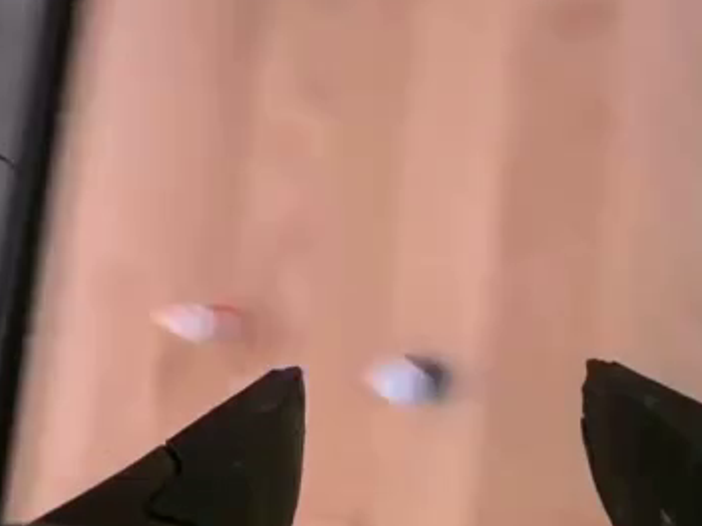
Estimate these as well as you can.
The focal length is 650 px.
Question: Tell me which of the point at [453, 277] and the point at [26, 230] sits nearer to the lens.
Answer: The point at [453, 277].

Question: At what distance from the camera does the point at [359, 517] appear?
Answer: 11.6 inches.

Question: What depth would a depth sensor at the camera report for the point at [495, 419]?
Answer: 10.7 inches.

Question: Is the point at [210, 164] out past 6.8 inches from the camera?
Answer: Yes.

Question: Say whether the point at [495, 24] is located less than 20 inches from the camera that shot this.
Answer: Yes.

